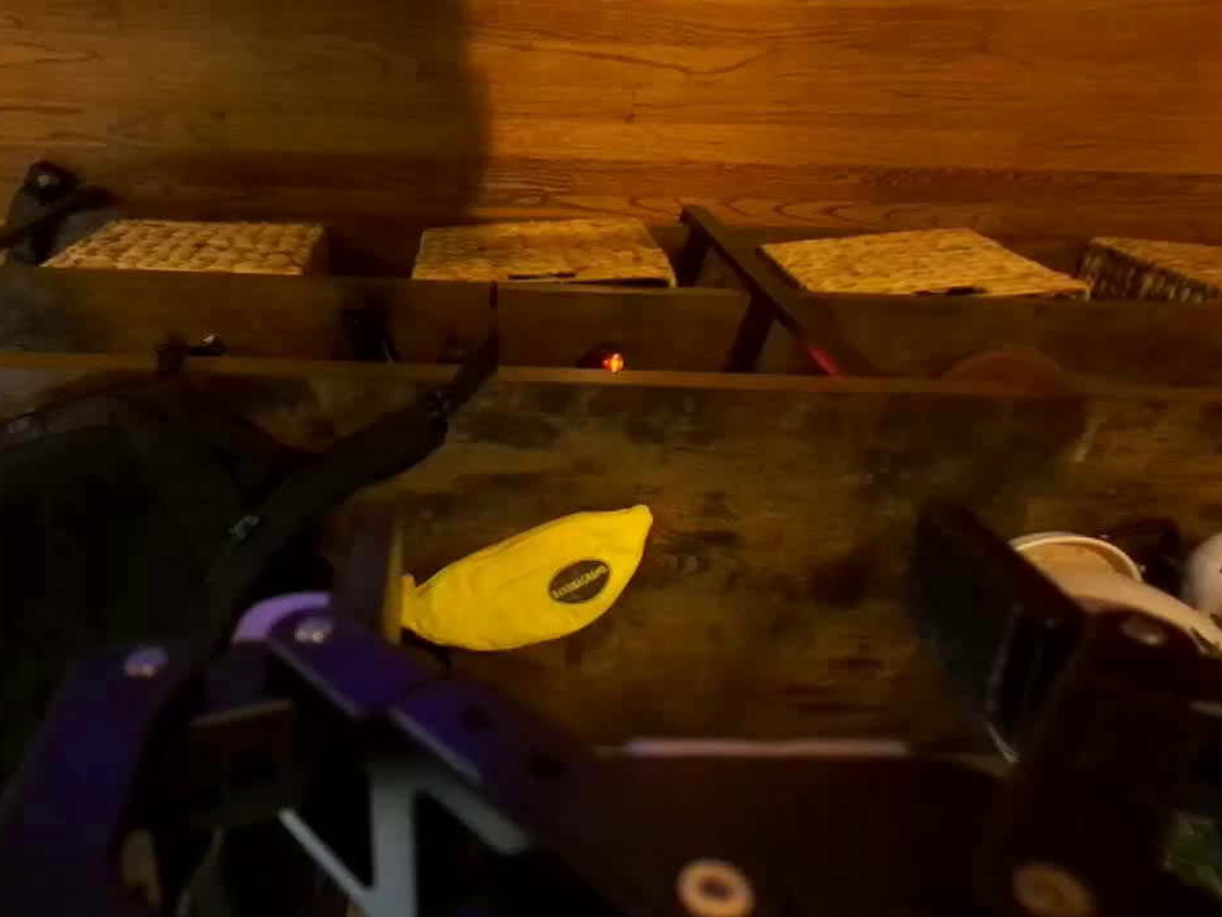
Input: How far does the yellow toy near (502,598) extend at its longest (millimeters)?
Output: Roughly 196 mm.
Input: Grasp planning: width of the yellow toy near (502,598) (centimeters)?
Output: I'd say 9 cm.
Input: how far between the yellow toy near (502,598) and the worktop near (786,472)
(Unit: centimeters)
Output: Estimated: 24 cm.
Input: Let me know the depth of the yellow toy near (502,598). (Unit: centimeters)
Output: 73 cm.
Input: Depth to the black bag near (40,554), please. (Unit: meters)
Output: I'd say 0.67 m.
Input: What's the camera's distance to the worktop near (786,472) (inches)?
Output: 29 in.
